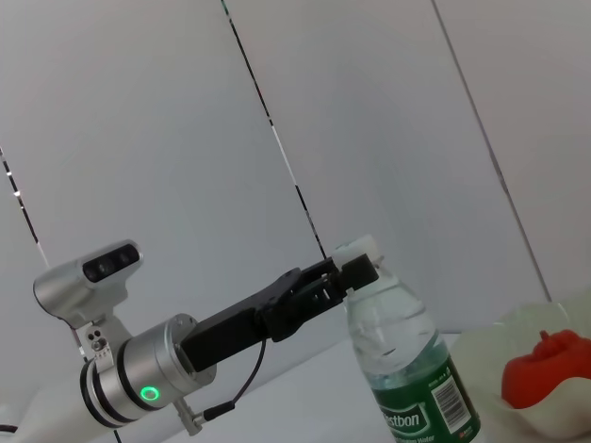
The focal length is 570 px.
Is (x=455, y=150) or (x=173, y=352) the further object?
(x=455, y=150)

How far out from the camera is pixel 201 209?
3.004 ft

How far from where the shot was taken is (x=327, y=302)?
389 mm

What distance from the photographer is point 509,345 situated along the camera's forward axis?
542 millimetres

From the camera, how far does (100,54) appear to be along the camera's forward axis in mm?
887

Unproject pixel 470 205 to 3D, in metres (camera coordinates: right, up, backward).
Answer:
(0.212, 0.019, -0.690)

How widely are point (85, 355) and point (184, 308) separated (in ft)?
0.499

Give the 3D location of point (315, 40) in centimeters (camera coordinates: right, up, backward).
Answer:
(2.9, 26.7, -84.3)

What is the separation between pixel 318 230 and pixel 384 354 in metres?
0.623

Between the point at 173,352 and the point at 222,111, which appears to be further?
the point at 222,111

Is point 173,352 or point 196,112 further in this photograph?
point 196,112

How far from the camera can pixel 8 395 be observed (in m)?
0.769

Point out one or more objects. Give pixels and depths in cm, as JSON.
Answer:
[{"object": "bottle", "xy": [409, 371], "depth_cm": 37.1}]

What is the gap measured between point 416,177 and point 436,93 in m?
0.120

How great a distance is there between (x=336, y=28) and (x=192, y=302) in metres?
0.458

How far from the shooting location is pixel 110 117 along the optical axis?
0.880 metres

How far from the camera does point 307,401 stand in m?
0.737

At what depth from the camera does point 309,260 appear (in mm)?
973
